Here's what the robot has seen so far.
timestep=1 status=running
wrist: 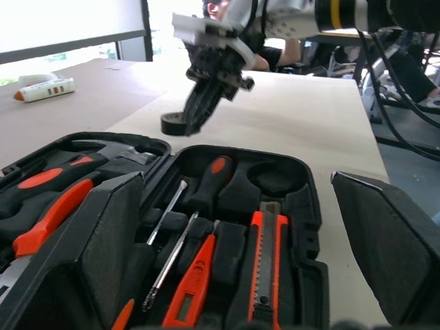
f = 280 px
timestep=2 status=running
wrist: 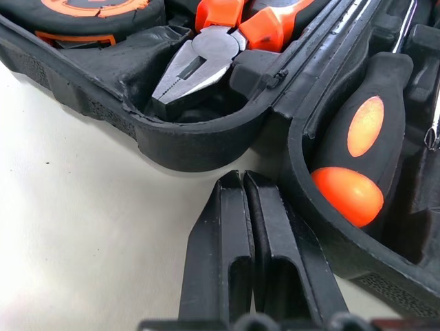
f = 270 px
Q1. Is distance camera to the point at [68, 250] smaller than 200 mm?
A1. Yes.

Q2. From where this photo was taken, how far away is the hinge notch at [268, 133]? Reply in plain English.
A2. Maybe 93 mm.

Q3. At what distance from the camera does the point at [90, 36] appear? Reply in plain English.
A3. Close to 101 mm.

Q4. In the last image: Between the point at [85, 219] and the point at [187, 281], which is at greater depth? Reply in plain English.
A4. The more distant is the point at [85, 219].

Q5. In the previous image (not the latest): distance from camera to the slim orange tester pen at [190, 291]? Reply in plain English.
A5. Somewhere near 167 mm.

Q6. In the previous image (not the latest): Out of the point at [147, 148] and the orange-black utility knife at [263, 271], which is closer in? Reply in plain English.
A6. It looks like the orange-black utility knife at [263, 271] is nearer.

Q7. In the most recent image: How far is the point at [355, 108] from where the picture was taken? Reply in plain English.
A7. It's roughly 91 mm from the lens.

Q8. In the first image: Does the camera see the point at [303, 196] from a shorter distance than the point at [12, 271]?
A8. No.

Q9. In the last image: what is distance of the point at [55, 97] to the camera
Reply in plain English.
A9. Looks like 98 mm.

